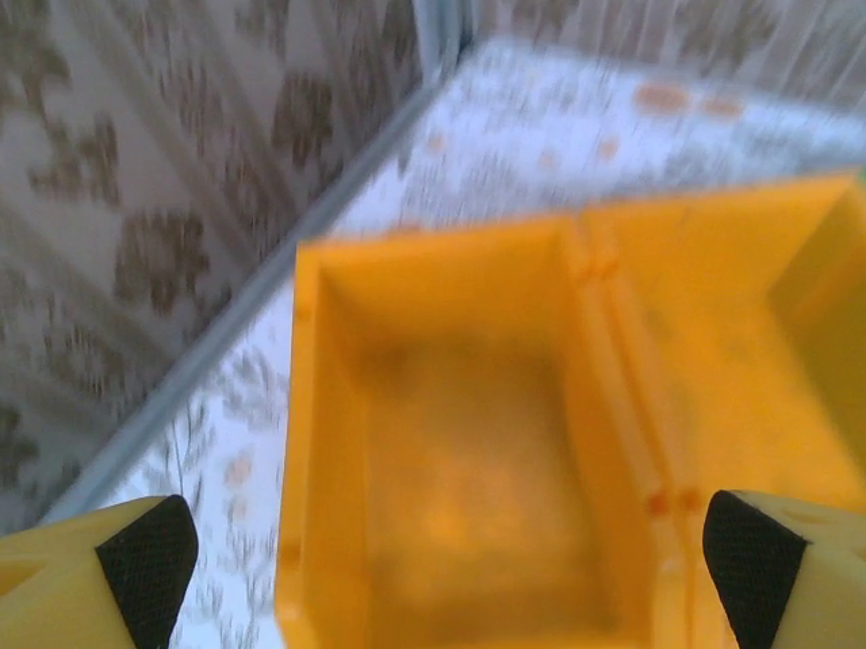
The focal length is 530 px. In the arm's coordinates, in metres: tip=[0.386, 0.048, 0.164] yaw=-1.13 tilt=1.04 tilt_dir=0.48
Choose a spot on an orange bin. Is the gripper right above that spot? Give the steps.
Orange bin: pixel (528, 399)
Where the gripper would land: (468, 607)
Gap right in the image ≈ 0.033 m
Gap up in the image ≈ 0.092 m
Image right, in the arm's axes = (cos(yaw), sin(yaw)) = (cos(-1.13), sin(-1.13)) = (0.427, -0.904)
Image up, in the arm's axes = (-sin(yaw), cos(yaw)) = (0.904, 0.427)
Move = gap right × image right + gap up × image up = 0.033 × (0.427, -0.904) + 0.092 × (0.904, 0.427) = (0.097, 0.009) m
Target = tip + move = (0.386, 0.048) + (0.097, 0.009) = (0.483, 0.057) m
Length of the move = √(0.097² + 0.009²) = 0.097 m
Lined up (within 0.02 m)? 0.097 ≥ 0.02, so no
